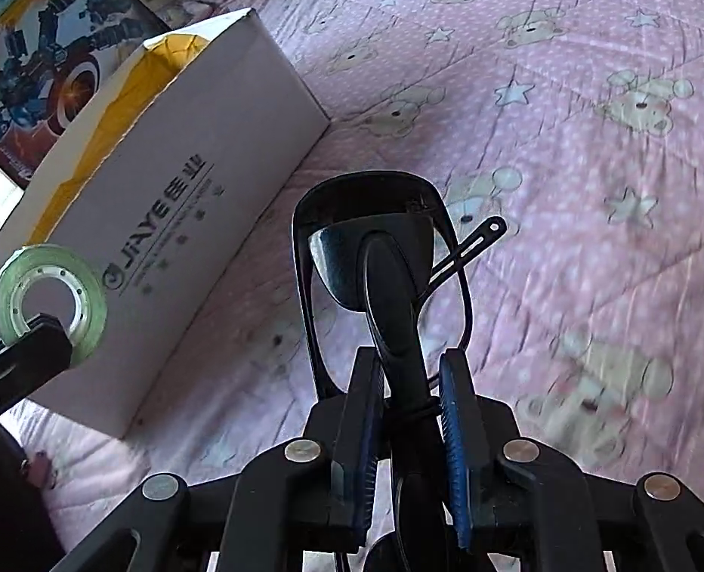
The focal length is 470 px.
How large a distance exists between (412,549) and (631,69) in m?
0.30

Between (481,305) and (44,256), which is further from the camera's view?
(481,305)

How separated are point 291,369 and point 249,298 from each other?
69 millimetres

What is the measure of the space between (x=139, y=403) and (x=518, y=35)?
400mm

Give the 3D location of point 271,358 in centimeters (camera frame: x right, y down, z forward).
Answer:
(-4.8, 4.3, 27.3)

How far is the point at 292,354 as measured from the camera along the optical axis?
0.27 metres

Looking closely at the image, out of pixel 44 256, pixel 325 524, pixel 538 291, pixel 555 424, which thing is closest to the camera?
pixel 325 524

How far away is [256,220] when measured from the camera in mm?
339

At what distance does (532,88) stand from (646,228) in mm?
136

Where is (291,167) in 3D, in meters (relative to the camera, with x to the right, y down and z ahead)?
(-0.047, -0.089, 0.345)

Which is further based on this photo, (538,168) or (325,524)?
(538,168)

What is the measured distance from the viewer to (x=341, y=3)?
19.84 inches

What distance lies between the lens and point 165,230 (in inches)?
11.14

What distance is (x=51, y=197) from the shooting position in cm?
39.9

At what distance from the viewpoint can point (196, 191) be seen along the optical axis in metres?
0.29

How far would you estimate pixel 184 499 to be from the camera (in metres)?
0.07

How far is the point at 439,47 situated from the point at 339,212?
28.9 centimetres

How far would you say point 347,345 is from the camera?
25.1 cm

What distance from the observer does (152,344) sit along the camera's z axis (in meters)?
0.30

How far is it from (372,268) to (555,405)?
112 mm

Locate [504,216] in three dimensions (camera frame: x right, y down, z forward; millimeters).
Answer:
(82, -37, 240)

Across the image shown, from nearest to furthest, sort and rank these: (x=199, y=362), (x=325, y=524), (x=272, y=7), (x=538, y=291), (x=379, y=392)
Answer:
1. (x=325, y=524)
2. (x=379, y=392)
3. (x=538, y=291)
4. (x=199, y=362)
5. (x=272, y=7)

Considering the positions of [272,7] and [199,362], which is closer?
[199,362]
